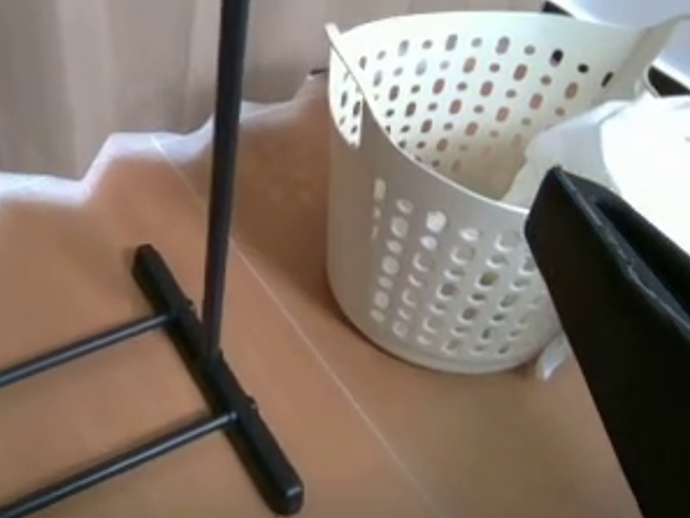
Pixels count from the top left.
[request] Please compare pixel <154, 484> and pixel <340, 372> and say which is nearer to the camera.
A. pixel <340, 372>
B. pixel <154, 484>
[reply] B
[request] Any idea how far pixel <242, 449> is from pixel <133, 177>?
A. 494 millimeters
B. 239 millimeters
[reply] A
[request] I want to know how far pixel <36, 126> is from the camera.
A. 1015 millimeters
B. 1505 millimeters
C. 685 millimeters
[reply] A
[request] Estimate the real-world distance between pixel <507, 163> and pixel <340, 372>.
A. 738 millimeters
B. 203 millimeters
C. 387 millimeters
[reply] C
[request] If you measured straight from pixel <36, 126> to pixel <154, 484> with a ruler, what would you get?
A. 528 millimeters
B. 58 millimeters
C. 121 millimeters
D. 253 millimeters
[reply] A
[request] Give me the depth of pixel <433, 112>.
A. 1078 millimeters
B. 2014 millimeters
[reply] A
[request] Find the depth of pixel <133, 177>.
A. 5096 millimeters
B. 1148 millimeters
C. 2418 millimeters
D. 10737 millimeters
[reply] B
[request] Work out how far pixel <507, 163> is from the camera's viewpoint.
A. 346 millimeters
B. 2013 millimeters
C. 622 millimeters
D. 1119 millimeters
[reply] D
